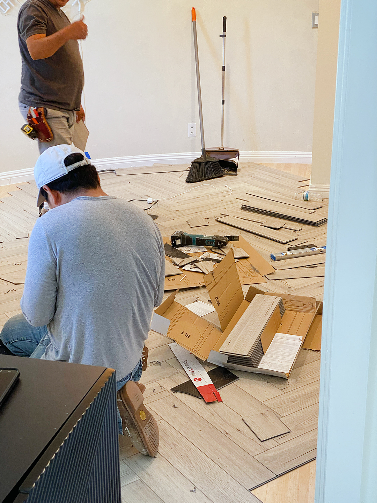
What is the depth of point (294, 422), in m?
1.56
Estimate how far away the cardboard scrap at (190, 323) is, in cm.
189.0
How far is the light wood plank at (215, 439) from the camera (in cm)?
147.3
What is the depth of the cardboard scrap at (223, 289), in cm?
199.8
